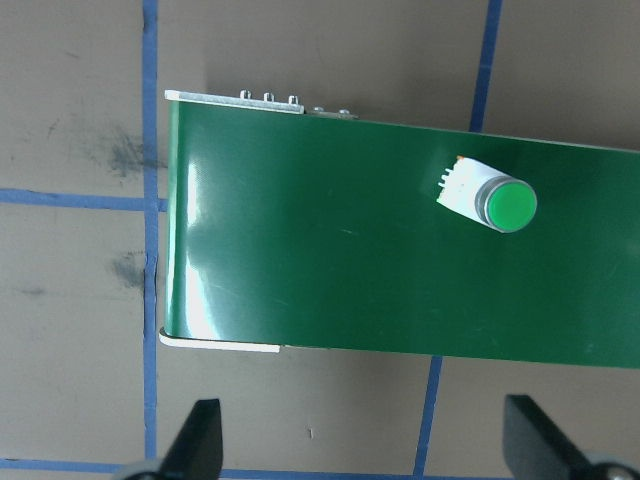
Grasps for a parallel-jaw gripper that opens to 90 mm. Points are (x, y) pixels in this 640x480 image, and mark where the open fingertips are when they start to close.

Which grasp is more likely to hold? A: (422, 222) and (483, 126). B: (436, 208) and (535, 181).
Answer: B

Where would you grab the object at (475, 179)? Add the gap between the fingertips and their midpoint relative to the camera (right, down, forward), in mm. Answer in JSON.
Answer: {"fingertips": [[469, 238], [501, 151]], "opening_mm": 53, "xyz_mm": [93, -24, 270]}

